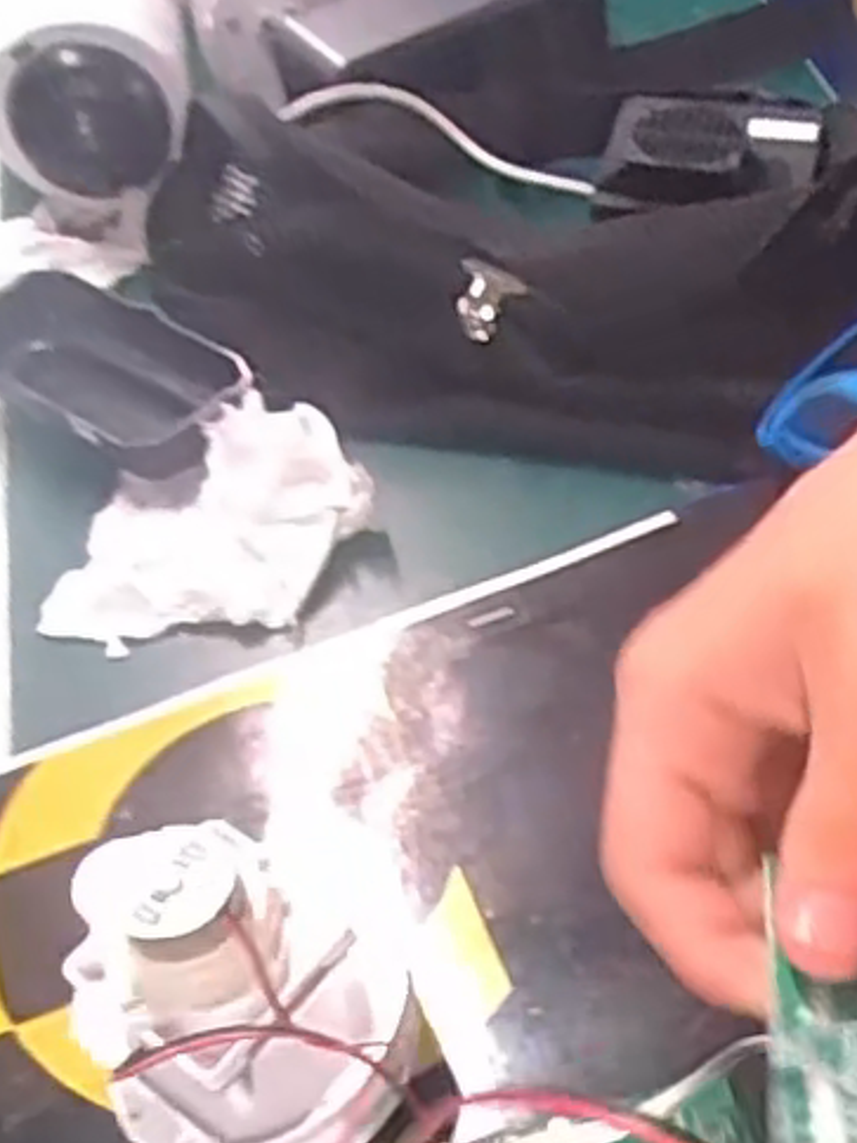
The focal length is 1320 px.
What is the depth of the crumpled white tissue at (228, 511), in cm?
39.5
